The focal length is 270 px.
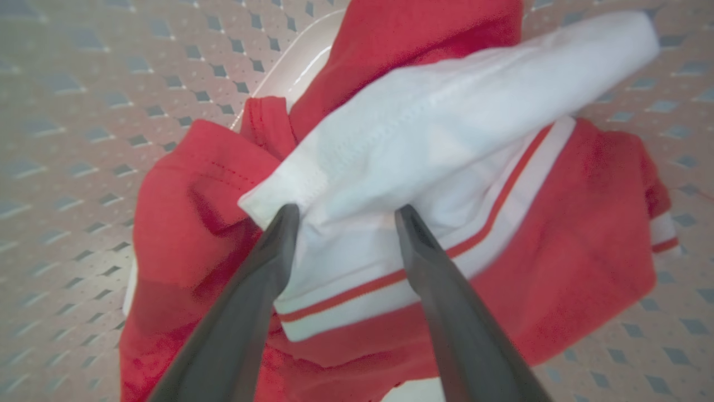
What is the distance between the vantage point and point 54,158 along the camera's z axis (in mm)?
81

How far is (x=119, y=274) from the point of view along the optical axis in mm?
132

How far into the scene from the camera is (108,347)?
0.136 meters

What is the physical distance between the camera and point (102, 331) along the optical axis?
13.1cm

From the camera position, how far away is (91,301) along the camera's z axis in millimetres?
120

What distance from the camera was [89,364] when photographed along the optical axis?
0.410ft

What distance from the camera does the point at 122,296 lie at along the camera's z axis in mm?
139
